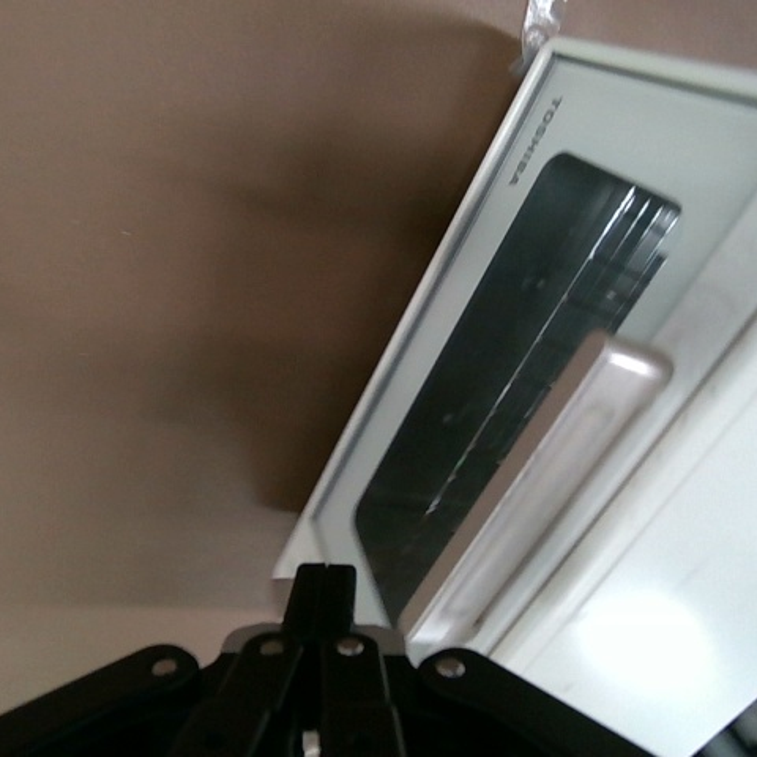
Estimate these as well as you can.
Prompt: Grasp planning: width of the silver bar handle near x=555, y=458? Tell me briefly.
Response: Measured across, the silver bar handle near x=555, y=458 comes to 2.5 centimetres.

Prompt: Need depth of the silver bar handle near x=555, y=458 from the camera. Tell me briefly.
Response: The silver bar handle near x=555, y=458 lies at roughly 19.0 centimetres from the camera.

